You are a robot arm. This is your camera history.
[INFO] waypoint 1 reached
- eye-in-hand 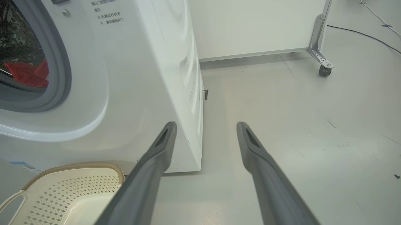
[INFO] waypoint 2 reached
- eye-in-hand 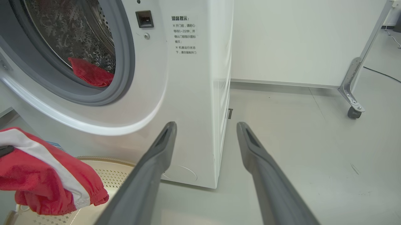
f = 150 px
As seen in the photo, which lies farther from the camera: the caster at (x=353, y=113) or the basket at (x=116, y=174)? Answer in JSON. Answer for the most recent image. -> {"estimate": "caster"}
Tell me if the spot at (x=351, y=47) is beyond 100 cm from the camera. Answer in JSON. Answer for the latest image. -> {"estimate": false}
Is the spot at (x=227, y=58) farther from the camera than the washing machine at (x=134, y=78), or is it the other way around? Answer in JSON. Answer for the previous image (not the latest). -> {"estimate": "spot at (x=227, y=58)"}
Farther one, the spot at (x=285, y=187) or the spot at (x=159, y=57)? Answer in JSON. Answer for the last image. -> {"estimate": "spot at (x=159, y=57)"}
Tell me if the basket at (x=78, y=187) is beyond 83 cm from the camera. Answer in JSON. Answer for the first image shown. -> {"estimate": false}
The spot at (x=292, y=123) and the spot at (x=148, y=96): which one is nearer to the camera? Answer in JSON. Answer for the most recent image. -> {"estimate": "spot at (x=148, y=96)"}
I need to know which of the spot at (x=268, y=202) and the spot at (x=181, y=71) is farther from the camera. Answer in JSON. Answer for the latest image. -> {"estimate": "spot at (x=181, y=71)"}
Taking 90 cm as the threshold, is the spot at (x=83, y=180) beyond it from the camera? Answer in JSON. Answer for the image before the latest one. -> {"estimate": false}
